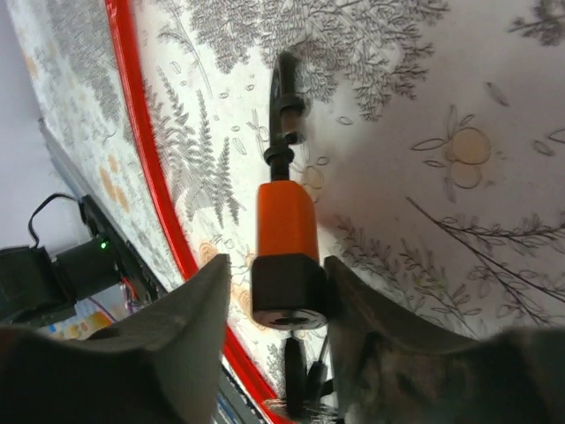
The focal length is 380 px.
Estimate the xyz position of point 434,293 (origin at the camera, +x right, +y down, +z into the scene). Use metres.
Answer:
(0.049, 0.026, 0.122)

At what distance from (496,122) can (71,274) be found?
0.448 meters

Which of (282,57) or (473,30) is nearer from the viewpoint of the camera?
(473,30)

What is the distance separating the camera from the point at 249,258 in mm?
213

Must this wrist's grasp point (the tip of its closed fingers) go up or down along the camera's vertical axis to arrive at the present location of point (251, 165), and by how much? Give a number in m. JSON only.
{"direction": "up", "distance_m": 0.041}

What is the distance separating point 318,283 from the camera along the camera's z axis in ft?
0.392

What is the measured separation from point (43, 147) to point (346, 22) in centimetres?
68.2

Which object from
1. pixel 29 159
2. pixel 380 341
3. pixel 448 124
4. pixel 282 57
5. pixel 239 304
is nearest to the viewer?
pixel 380 341

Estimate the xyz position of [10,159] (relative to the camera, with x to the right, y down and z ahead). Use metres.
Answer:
(-0.445, -0.086, 0.613)

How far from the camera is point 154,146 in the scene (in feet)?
0.847

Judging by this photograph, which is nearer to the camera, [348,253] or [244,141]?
[348,253]

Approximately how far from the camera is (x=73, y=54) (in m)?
0.327

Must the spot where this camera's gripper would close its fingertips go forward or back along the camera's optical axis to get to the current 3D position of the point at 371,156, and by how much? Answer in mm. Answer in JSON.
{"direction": "back", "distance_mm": 28}

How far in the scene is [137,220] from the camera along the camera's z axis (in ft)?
1.195

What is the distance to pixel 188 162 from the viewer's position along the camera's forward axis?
0.227 meters

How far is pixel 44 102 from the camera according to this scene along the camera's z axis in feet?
1.693

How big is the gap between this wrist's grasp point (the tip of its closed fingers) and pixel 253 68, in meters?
0.077

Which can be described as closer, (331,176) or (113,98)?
(331,176)

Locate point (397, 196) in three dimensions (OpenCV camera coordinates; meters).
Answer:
(0.036, -0.005, 0.119)

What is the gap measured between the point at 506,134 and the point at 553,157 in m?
0.011

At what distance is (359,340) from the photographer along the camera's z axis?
0.074 meters

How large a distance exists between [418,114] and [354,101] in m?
0.022

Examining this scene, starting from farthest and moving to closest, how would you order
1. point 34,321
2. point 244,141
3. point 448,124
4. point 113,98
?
1. point 34,321
2. point 113,98
3. point 244,141
4. point 448,124

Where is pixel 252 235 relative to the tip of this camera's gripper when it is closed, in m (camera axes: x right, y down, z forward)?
(-0.014, -0.008, 0.051)

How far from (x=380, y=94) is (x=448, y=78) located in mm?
21

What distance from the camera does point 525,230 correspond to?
0.093 metres

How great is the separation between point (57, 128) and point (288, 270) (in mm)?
521
